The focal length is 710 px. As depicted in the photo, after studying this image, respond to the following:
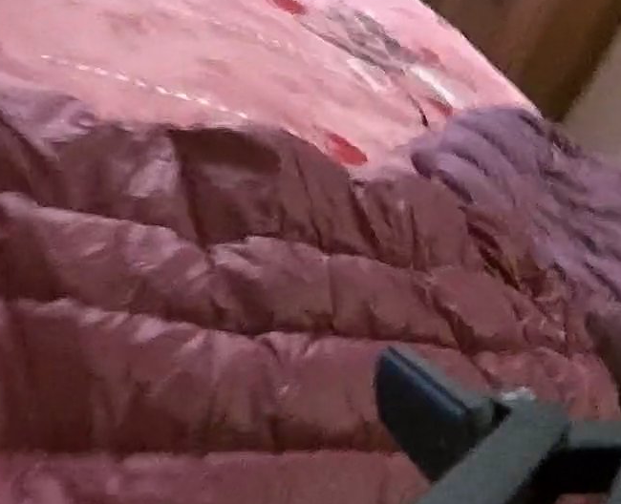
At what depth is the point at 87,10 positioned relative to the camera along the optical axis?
23.34 inches

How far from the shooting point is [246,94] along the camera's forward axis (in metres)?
0.599

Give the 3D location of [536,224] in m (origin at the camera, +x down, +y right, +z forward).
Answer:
(-0.018, 0.172, 0.525)

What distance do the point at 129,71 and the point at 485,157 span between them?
29.6 centimetres

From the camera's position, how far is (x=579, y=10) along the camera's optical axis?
5.931 ft

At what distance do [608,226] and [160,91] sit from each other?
37.7cm

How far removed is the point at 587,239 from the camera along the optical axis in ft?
1.741

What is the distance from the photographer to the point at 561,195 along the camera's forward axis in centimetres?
57.9

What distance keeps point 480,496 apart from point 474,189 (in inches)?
17.95

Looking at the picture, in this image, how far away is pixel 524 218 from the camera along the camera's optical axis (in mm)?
522

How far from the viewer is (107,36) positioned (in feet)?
1.854

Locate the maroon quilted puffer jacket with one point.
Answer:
(33, 244)

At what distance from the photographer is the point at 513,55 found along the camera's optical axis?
1.925 meters

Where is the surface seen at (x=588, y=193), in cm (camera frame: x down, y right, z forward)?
(-4.7, 24.7, 59.7)
